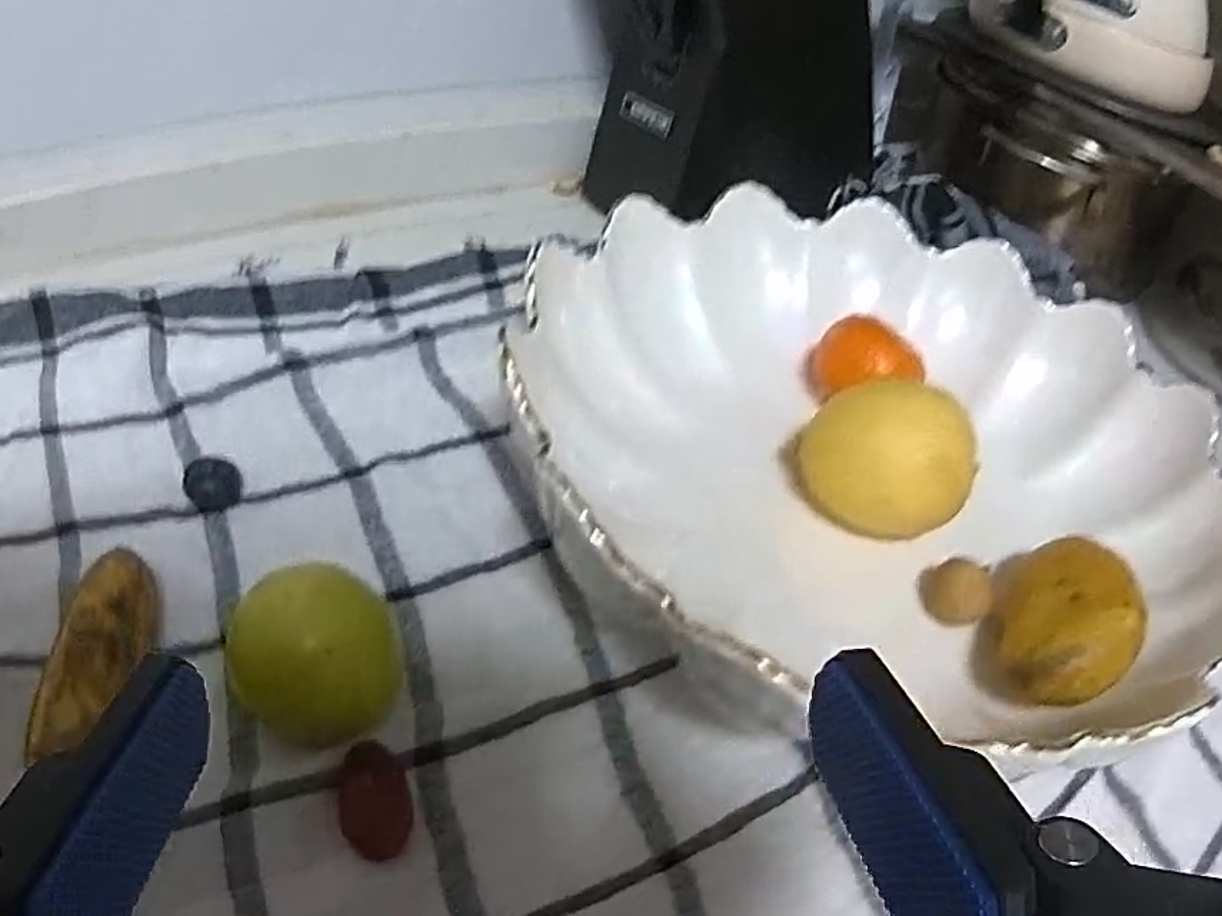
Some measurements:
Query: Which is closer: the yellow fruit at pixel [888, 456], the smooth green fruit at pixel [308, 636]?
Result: smooth green fruit
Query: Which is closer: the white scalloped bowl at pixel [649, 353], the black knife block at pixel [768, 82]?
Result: white scalloped bowl
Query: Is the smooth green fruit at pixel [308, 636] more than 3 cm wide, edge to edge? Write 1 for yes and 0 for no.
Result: 1
